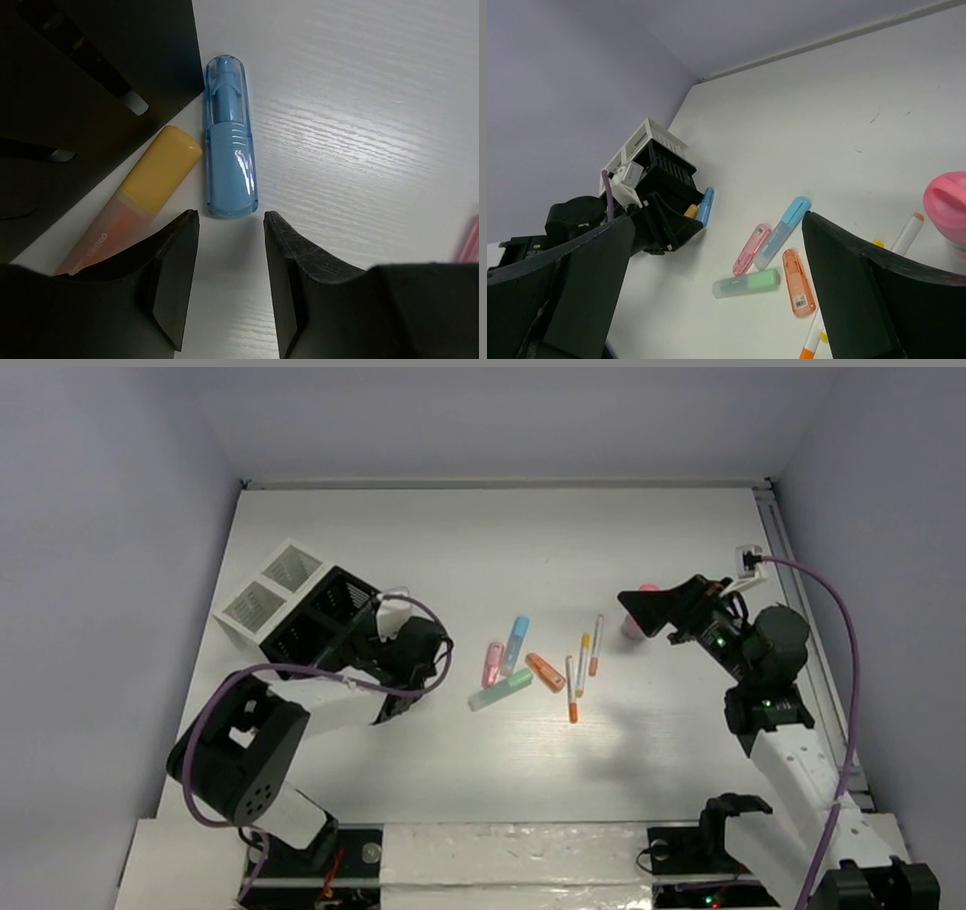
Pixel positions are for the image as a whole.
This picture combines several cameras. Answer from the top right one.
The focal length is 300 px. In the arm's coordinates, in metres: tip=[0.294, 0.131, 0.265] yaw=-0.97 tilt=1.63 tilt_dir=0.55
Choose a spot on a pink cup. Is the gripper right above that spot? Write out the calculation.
Pink cup: pixel (946, 198)
Going straight down, the gripper lands at: (886, 334)
Gap right in the picture ≈ 0.096 m
Gap up in the picture ≈ 0.034 m
Picture right, in the arm's axes = (cos(yaw), sin(yaw)) = (cos(-0.97), sin(-0.97)) = (0.565, -0.825)
Picture up, in the arm's axes = (-sin(yaw), cos(yaw)) = (0.825, 0.565)
Move = gap right × picture right + gap up × picture up = 0.096 × (0.565, -0.825) + 0.034 × (0.825, 0.565) = (0.082, -0.060) m
Goal = tip + move = (0.294, 0.131) + (0.082, -0.060) = (0.376, 0.071) m
Length of the move = √(0.082² + (-0.060)²) = 0.102 m
Lined up (within 0.02 m)? 0.102 ≥ 0.02, so no
